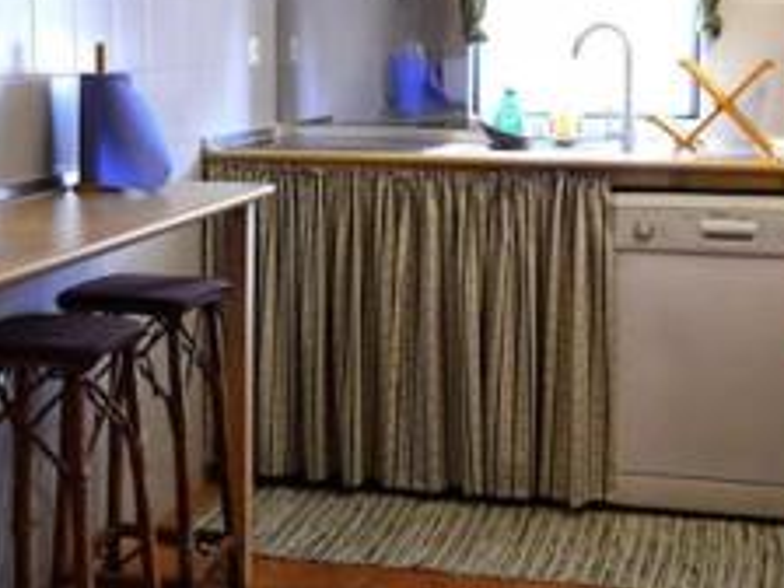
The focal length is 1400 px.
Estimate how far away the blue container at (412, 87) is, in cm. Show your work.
Edge pixels: (409, 44), (409, 121)
Real size ≈ 23.7 cm
Size in pixels = 121 − 44 = 77 px
Distance = focal length × real size / size in pixels = 1400 × 23.7 / 77 = 430.9 cm
